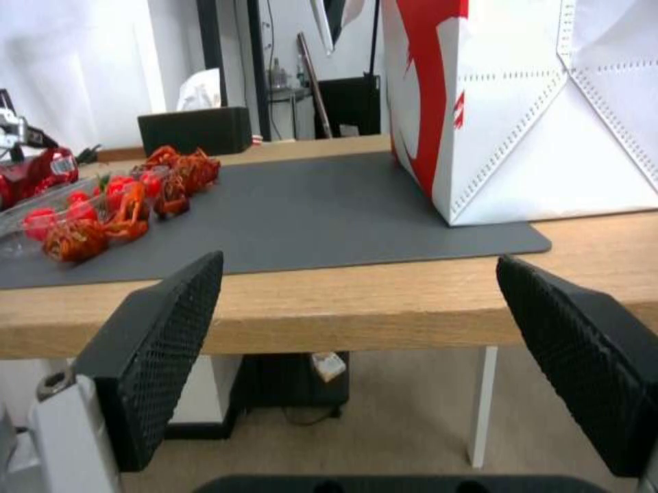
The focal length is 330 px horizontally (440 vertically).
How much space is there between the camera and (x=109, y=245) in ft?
1.082

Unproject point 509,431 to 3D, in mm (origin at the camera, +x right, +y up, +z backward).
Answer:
(611, -469, -1120)

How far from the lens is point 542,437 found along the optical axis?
1.095 meters

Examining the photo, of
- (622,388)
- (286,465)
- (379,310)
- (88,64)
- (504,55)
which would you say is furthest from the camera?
(286,465)

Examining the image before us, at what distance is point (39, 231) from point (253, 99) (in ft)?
3.870

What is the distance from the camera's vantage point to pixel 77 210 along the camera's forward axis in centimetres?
32.0

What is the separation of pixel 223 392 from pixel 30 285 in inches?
40.05

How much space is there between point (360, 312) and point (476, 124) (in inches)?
6.44

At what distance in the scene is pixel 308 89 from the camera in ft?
8.285

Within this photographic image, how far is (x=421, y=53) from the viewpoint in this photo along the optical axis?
316mm

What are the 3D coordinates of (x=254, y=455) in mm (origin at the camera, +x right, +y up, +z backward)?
(-257, -533, -1126)

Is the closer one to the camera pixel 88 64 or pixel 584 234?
pixel 584 234

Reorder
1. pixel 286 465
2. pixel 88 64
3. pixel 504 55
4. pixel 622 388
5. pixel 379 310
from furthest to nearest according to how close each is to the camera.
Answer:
pixel 286 465, pixel 88 64, pixel 504 55, pixel 379 310, pixel 622 388

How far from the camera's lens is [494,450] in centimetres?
107.0

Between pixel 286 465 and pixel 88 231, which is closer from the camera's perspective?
pixel 88 231

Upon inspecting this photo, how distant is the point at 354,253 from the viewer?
26.9 cm

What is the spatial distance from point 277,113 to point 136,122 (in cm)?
115.0

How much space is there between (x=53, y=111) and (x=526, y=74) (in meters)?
1.088

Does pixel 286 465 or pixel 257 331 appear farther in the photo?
pixel 286 465

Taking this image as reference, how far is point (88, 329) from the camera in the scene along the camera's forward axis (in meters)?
0.220

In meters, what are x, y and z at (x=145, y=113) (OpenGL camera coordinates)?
(-0.458, 0.251, -0.818)

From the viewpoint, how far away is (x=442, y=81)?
11.20 inches

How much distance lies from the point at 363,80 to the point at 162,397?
9.114 ft
